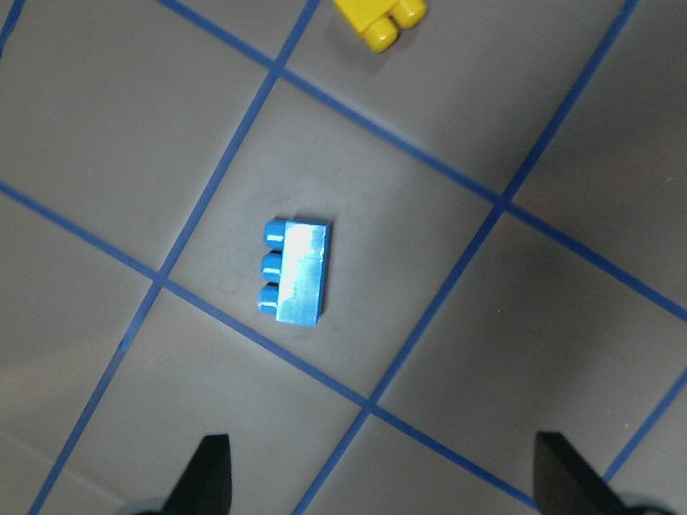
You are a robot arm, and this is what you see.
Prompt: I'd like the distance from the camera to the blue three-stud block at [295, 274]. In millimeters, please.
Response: It's roughly 443mm from the lens.

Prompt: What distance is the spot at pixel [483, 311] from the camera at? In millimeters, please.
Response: The spot at pixel [483, 311] sits about 475mm away.

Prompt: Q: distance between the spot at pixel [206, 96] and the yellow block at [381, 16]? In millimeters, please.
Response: Looks like 170mm.

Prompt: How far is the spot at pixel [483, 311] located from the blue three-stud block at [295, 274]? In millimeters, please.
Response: 183mm or so.

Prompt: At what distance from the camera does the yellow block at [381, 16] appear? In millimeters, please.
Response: Looks like 416mm.

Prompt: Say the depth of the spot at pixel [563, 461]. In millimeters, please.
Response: Around 125mm.

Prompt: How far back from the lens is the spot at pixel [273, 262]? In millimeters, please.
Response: Roughly 448mm from the viewpoint.

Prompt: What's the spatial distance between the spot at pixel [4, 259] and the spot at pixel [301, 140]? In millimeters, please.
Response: Around 318mm, point to point.

